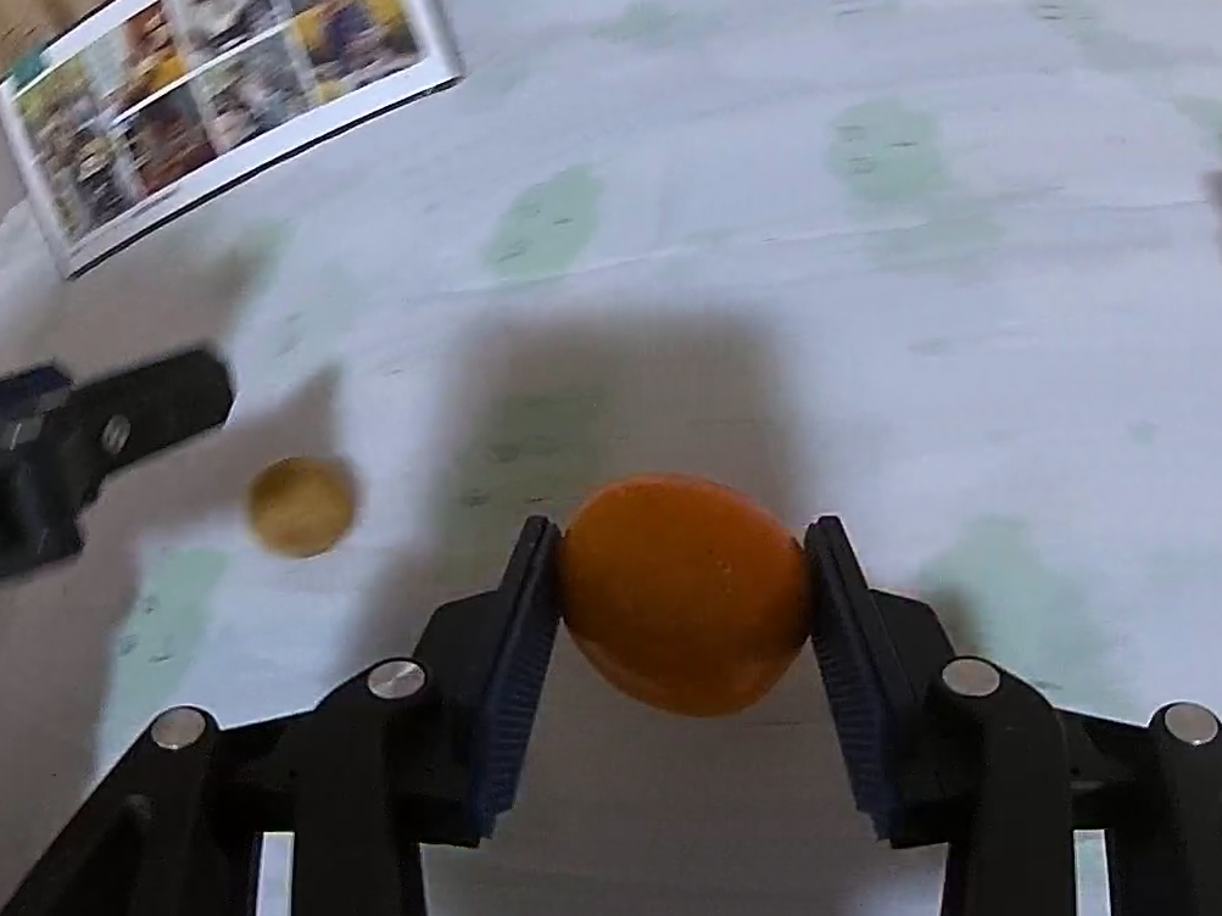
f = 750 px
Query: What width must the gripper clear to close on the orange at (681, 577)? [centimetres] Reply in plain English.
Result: To grasp the orange at (681, 577), the gripper must open about 3.6 cm.
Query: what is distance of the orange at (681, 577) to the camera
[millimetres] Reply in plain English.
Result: In this image, the depth of the orange at (681, 577) is roughly 103 mm.
